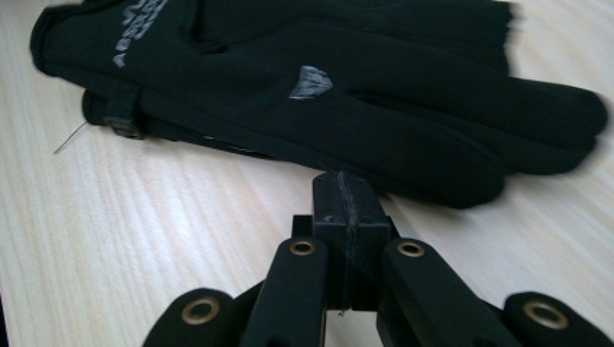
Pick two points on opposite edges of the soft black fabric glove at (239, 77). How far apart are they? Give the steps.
Physical size ≈ 20.7 cm
Endpoints: (33, 32), (586, 153)
Size in the image = √((586 - 33)² + (153 - 32)²) = 566 px
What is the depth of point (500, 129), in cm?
9.6
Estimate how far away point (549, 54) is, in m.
0.142
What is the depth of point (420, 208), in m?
0.117
